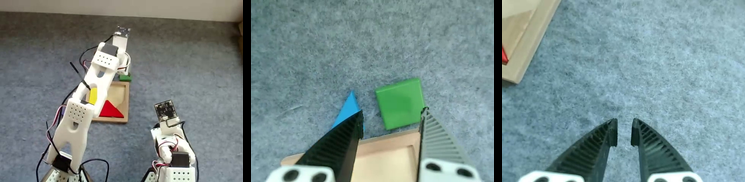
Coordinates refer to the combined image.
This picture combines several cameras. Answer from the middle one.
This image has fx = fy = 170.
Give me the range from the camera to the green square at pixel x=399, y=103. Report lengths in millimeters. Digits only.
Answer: 134
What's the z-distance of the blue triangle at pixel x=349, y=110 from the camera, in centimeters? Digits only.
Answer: 13.7
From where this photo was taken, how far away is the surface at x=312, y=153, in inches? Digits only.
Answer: 3.3
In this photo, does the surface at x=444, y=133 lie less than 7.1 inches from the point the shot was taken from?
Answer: yes
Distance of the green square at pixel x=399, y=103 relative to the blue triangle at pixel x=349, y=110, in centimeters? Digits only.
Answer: 4.0
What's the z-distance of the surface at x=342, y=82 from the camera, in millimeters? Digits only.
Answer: 141
